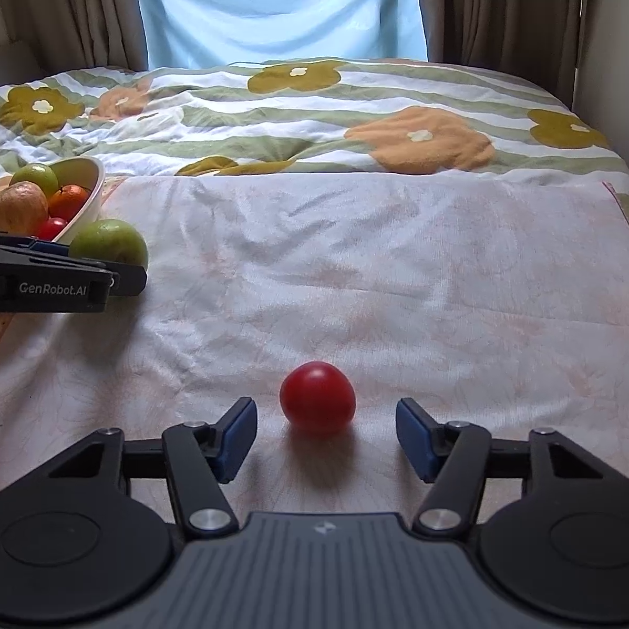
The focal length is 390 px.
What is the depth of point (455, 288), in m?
0.217
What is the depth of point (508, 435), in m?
0.160
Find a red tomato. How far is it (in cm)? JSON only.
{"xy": [317, 399], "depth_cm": 15.5}
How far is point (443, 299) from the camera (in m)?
0.213
